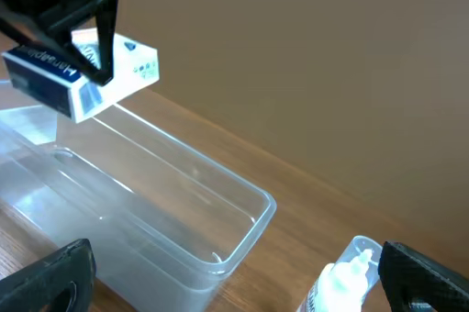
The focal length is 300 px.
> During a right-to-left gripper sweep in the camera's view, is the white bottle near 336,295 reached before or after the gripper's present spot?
Before
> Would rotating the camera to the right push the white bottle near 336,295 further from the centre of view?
No
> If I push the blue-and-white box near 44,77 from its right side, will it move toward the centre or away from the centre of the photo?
Away from the centre
